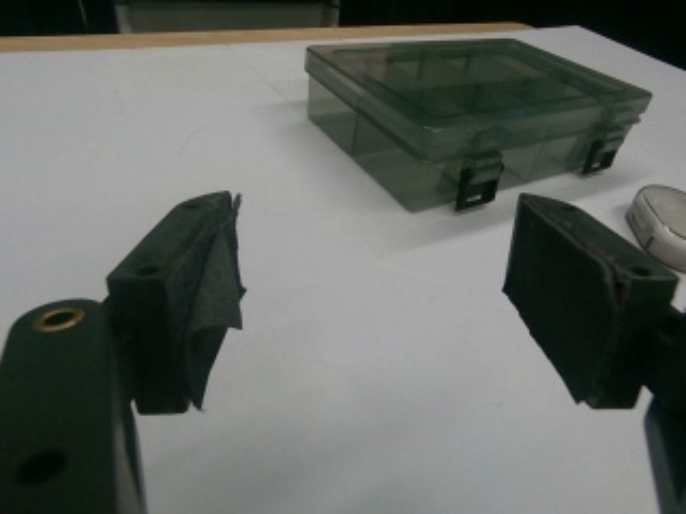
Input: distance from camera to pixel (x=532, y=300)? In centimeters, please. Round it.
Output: 10
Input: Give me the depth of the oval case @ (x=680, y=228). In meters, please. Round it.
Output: 0.25
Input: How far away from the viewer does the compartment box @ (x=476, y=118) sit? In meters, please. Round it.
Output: 0.24
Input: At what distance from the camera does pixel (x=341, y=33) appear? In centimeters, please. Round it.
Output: 53
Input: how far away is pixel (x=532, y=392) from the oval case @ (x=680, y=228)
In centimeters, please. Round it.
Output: 15
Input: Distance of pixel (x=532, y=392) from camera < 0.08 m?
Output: No
